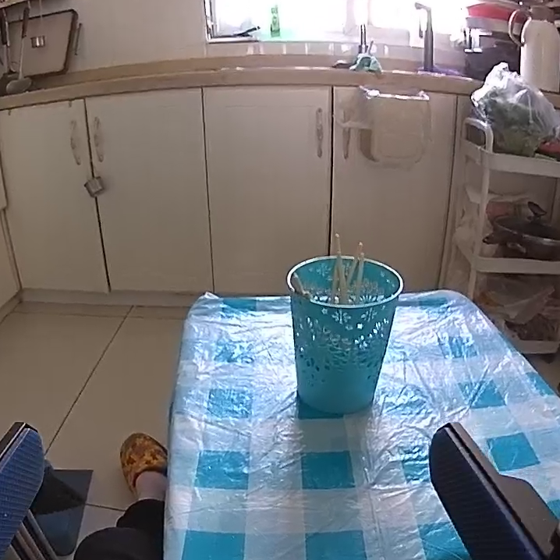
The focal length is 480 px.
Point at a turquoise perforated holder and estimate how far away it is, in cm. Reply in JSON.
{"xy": [345, 336], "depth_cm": 50.1}
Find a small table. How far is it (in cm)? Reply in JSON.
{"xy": [316, 488], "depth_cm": 45.7}
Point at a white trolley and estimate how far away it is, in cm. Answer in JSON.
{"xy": [522, 231], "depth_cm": 113.6}
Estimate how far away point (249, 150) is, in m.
1.355
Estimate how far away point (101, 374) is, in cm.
134.2
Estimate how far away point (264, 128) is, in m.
1.320
